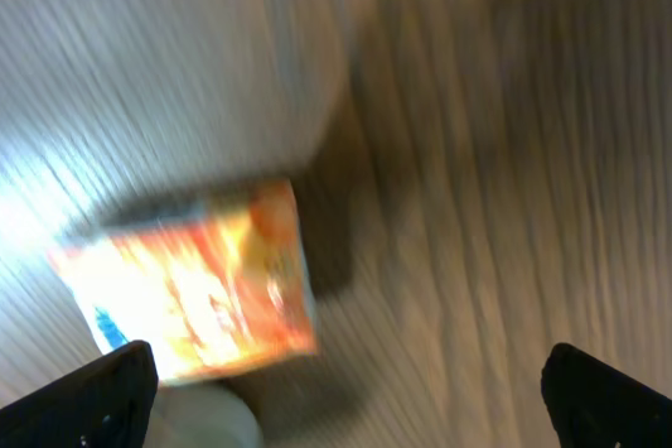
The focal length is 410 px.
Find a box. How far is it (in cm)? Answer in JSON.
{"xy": [193, 297], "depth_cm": 12.6}
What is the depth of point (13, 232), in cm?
13.9
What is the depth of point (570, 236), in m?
0.159
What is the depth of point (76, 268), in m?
0.123
